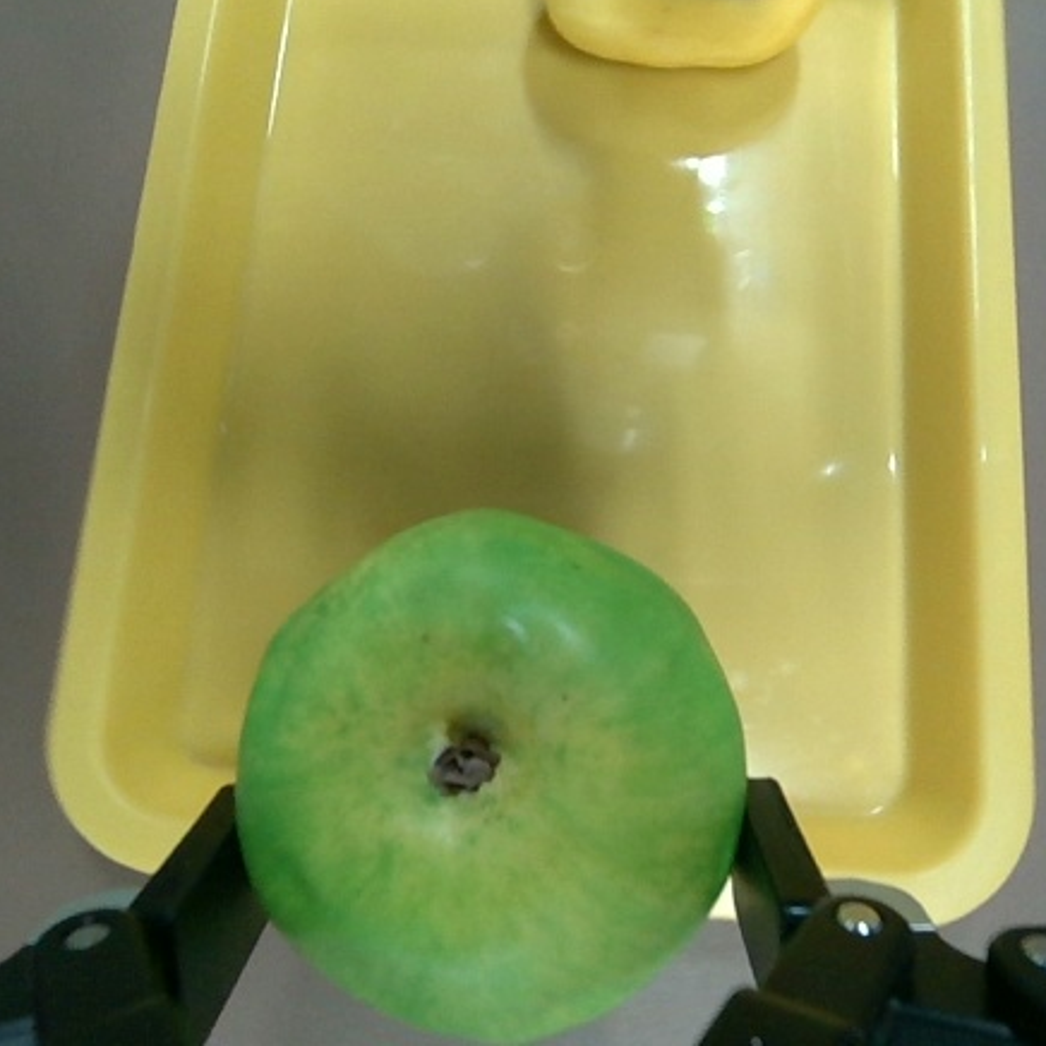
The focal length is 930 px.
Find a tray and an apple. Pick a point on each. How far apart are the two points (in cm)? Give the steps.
Tray: pixel (581, 375), depth ≈ 29.2 cm
Apple: pixel (490, 795), depth ≈ 12.3 cm
Gap in the image plane ≈ 7.5 cm
Depth gap = 29.2 - 12.3 = 16.9 cm
Distance = √(gap in the image plane² + depth gap²) = √(7.5² + 16.9²) = 18.5 cm
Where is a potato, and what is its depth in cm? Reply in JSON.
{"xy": [675, 3], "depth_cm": 28.5}
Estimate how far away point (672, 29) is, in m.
0.291
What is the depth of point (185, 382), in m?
0.280
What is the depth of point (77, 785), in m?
0.239
